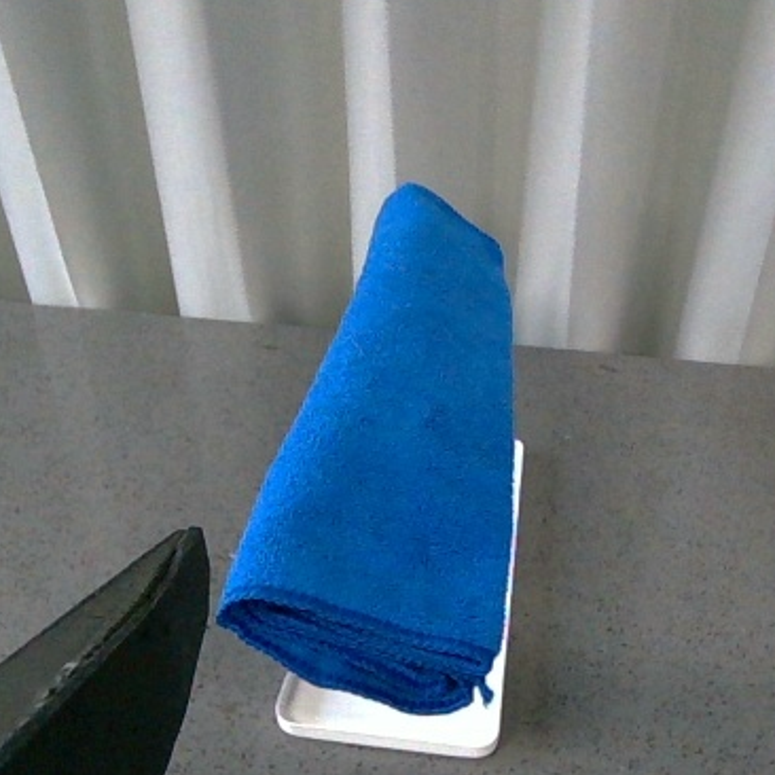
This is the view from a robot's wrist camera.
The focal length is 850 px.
Q1. Is the thick bright-blue plush towel at pixel (367,581) outside the sphere of radius 0.5m centered on the gripper fingertips? (yes/no)
A1. no

Q2. In this photo, is the small white rectangular plastic tray at pixel (310,712) on the left or the right side of the gripper?
A2. left

Q3. Does 0.4m of forward motion overshoot the small white rectangular plastic tray at pixel (310,712), in terms of where the gripper's fingertips end up? (yes/no)
A3. yes

Q4. Based on this camera view, which vertical direction (down or up) increases the gripper's clearance from the small white rectangular plastic tray at pixel (310,712)?
A4. up

